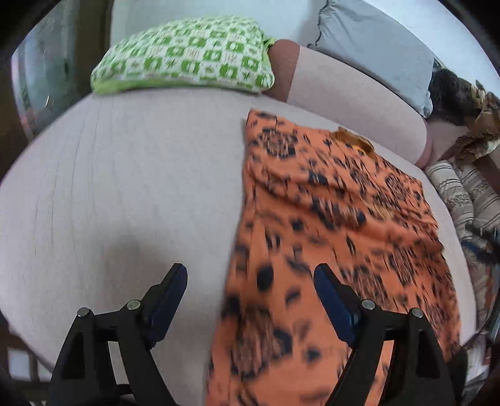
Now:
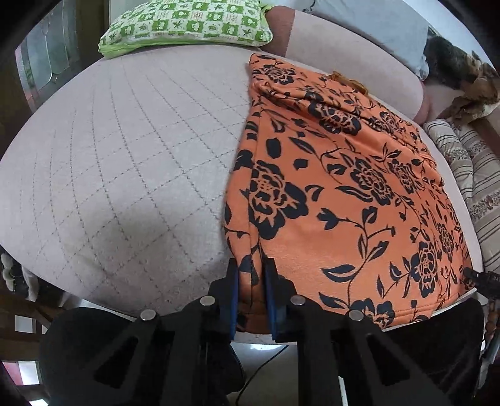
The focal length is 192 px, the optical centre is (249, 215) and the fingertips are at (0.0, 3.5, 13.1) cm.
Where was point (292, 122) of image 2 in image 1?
[289, 228]
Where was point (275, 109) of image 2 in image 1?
[271, 207]
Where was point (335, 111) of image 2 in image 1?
[339, 205]
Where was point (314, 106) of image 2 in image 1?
[316, 203]
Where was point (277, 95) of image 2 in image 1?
[275, 187]
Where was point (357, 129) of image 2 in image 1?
[361, 224]
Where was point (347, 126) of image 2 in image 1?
[350, 223]
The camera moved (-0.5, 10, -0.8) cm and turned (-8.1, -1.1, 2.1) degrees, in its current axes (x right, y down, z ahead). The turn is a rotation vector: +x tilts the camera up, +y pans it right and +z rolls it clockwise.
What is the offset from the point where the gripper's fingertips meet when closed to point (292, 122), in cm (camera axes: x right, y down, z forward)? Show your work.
Match in image 1: (289, 228)
Lens distortion: too large to triangulate
Depth ≈ 21.8 cm
Right of the camera ≈ 5.5 cm
Down from the camera ≈ -11.7 cm
Offset = (right, down, depth) - fingertips = (5.5, -11.7, 21.8) - (0.0, 3.5, 13.1) = (5.5, -15.2, 8.7) cm
Between the fingers? no
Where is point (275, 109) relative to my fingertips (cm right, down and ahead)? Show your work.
Match in image 1: (271, 207)
Lens distortion: too large to triangulate
Depth ≈ 22.8 cm
Right of the camera ≈ 3.5 cm
Down from the camera ≈ -14.1 cm
Offset = (right, down, depth) - fingertips = (3.5, -14.1, 22.8) - (0.0, 3.5, 13.1) = (3.5, -17.6, 9.7) cm
Between the fingers? no
